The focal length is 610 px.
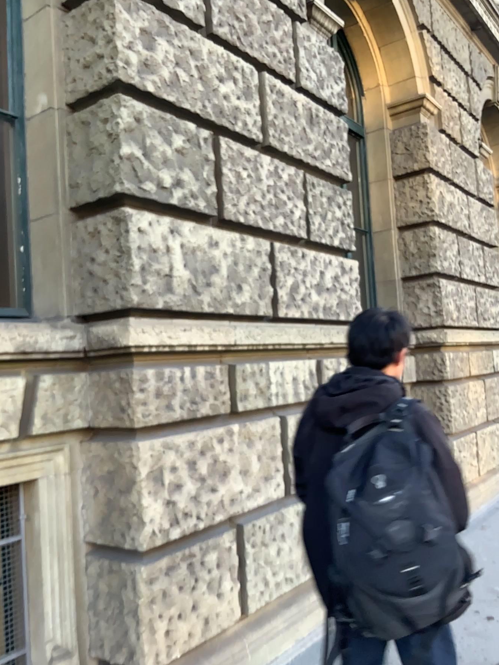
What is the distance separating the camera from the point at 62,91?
2.87 metres

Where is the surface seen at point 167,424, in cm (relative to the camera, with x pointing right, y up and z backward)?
(-38, -43, -286)

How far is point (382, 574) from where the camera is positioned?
5.31 feet

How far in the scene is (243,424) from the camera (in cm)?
320

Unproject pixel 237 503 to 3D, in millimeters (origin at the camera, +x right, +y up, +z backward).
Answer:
(-58, -867, -3102)

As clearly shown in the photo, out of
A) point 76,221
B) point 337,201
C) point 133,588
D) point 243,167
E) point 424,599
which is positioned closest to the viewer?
point 424,599

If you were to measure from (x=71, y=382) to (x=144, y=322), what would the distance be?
0.41m

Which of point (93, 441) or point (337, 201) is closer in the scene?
point (93, 441)

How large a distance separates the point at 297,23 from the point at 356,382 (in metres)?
3.10

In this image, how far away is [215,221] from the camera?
3125 mm

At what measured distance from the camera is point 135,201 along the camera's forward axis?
106 inches

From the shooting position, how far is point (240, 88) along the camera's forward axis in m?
3.43

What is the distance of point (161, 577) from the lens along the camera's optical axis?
8.70ft

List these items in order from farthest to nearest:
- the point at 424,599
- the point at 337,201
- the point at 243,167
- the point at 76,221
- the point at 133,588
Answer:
1. the point at 337,201
2. the point at 243,167
3. the point at 76,221
4. the point at 133,588
5. the point at 424,599

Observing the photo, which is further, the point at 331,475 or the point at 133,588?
the point at 133,588

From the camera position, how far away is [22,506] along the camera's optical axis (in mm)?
2611

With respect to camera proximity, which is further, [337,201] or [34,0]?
[337,201]

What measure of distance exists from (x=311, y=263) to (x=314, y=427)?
6.83ft

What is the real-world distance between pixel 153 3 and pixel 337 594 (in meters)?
2.70

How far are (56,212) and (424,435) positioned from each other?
197 centimetres

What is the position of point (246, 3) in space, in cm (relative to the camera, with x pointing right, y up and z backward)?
(-2, 193, -354)

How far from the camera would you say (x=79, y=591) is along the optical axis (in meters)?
2.67

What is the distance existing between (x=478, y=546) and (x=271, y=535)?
2337 millimetres
